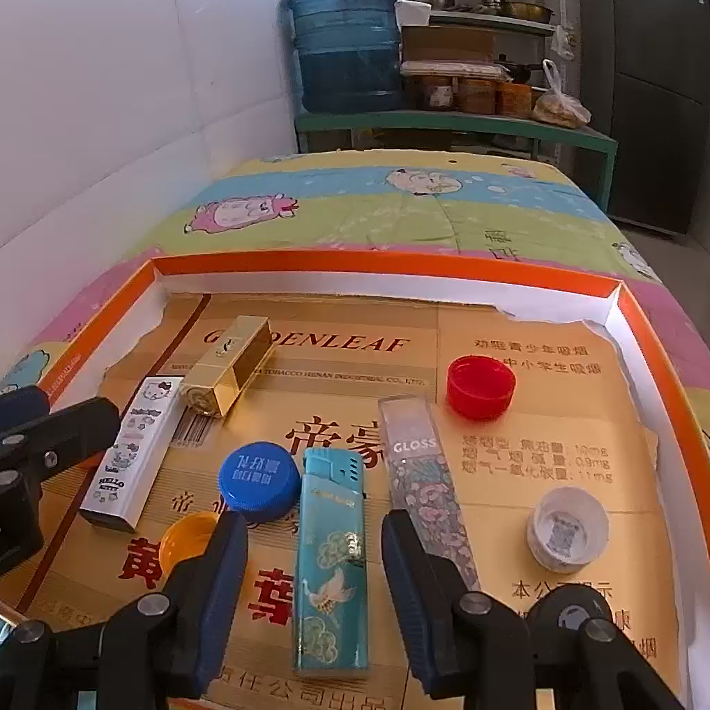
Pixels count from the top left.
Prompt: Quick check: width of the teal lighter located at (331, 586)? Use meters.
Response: 0.022 meters

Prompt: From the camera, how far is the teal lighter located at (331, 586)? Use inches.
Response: 4.9 inches

